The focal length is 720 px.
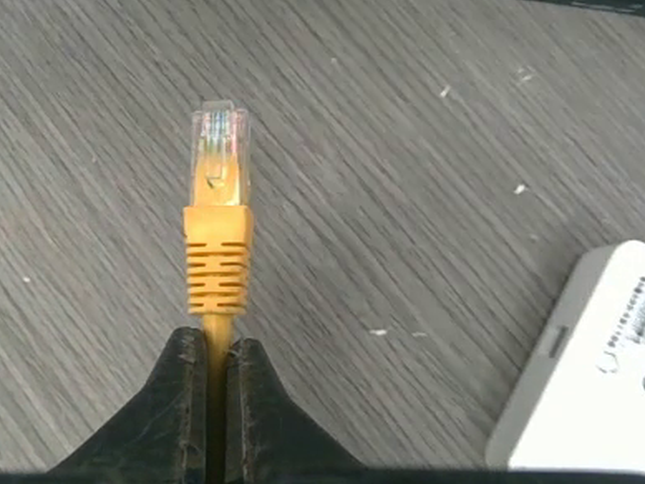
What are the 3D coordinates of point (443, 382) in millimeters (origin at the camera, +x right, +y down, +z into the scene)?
(32, 38, 197)

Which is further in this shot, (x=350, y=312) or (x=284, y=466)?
(x=350, y=312)

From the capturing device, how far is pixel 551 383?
173 mm

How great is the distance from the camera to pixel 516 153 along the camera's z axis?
209 mm

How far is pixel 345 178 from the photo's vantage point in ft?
0.672

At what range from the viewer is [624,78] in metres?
0.215

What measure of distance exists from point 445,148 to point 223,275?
9.4cm

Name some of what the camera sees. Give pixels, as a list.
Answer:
- clear plug (218, 146)

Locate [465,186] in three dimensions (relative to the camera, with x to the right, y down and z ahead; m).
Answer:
(0.039, -0.015, 0.207)

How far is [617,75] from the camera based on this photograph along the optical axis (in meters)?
0.215

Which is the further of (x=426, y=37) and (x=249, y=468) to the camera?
(x=426, y=37)

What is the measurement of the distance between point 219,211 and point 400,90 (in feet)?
0.296

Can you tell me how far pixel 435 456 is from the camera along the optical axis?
0.194 meters

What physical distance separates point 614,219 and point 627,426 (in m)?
0.061

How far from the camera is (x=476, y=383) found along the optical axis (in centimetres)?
19.8

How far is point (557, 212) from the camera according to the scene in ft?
0.679
